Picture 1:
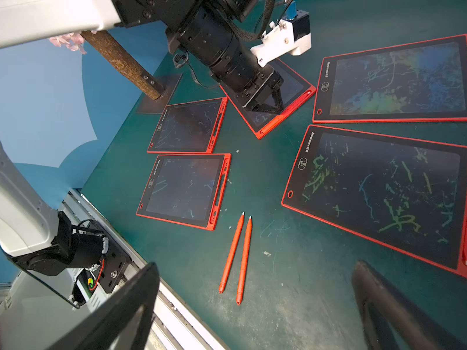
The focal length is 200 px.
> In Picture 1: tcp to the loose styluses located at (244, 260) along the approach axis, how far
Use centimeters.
15.2 centimetres
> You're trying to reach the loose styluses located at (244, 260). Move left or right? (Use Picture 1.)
left
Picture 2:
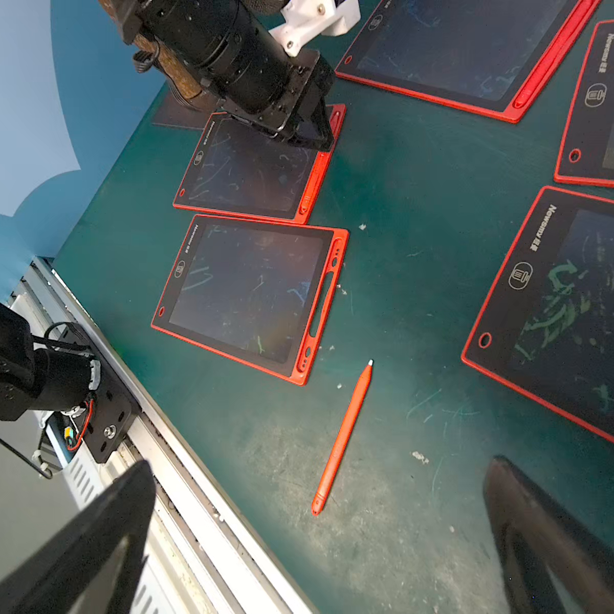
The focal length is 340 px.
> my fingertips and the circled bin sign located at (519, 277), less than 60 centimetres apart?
yes
